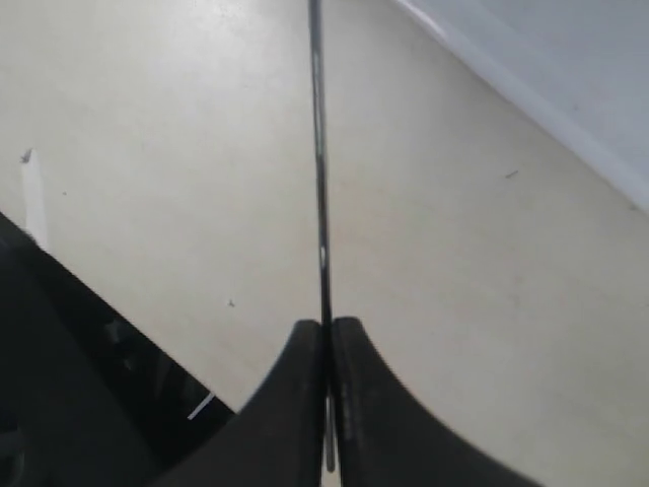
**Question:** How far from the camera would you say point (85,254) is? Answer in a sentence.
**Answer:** Its depth is about 30.5 cm.

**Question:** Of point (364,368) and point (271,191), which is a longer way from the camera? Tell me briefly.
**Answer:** Farther: point (271,191)

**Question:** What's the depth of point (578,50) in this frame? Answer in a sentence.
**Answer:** It's about 16.7 cm away.

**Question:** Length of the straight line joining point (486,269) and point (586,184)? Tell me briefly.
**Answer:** Just about 4.5 cm.

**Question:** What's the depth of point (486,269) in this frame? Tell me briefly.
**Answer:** Close to 18.7 cm.

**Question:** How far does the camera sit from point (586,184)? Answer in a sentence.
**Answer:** It's 16.9 cm away.

